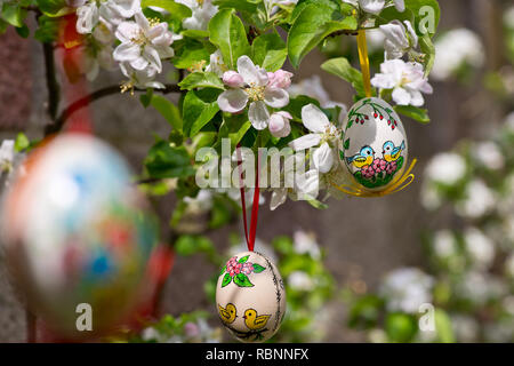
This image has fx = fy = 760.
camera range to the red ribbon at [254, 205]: 48.8 centimetres
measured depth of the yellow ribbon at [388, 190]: 47.7 centimetres
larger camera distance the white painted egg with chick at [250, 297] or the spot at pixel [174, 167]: The spot at pixel [174, 167]
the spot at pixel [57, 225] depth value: 54.1 centimetres
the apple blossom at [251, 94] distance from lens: 44.4 centimetres
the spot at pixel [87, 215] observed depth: 55.1 centimetres
